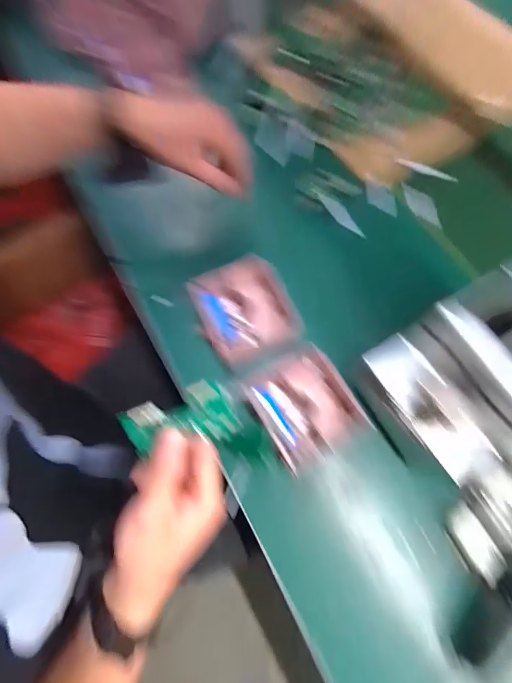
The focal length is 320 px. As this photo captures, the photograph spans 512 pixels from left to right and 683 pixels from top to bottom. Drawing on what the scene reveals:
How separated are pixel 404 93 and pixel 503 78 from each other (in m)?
0.61

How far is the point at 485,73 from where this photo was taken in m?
0.87

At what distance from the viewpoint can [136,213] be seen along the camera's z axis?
455 millimetres

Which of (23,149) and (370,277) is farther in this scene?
(370,277)

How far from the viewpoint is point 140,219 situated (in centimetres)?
47.0

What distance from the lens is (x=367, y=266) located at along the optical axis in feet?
1.99

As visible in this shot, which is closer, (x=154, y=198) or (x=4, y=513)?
(x=4, y=513)

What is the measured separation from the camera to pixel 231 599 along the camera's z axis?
2.415 feet

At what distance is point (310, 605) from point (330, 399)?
0.26m

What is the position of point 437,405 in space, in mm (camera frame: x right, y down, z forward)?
(175, 62, 309)

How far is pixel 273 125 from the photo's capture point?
0.53m

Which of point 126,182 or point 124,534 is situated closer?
point 124,534

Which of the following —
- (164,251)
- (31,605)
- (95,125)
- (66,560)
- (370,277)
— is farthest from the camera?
(370,277)

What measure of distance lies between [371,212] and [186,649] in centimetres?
91.8

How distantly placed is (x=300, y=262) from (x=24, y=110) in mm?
425

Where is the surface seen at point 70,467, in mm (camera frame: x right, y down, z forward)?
(-195, 132, 337)

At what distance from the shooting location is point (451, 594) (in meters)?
0.36

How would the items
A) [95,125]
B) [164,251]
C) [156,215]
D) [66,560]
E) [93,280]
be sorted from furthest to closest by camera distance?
[93,280], [164,251], [156,215], [95,125], [66,560]

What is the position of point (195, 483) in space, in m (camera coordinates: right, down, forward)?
(-0.049, 0.115, 0.259)

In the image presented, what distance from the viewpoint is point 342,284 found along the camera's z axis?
2.131 feet

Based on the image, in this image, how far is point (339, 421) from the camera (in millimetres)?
370

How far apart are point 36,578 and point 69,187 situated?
41.7cm

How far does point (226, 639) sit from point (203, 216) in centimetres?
84.7
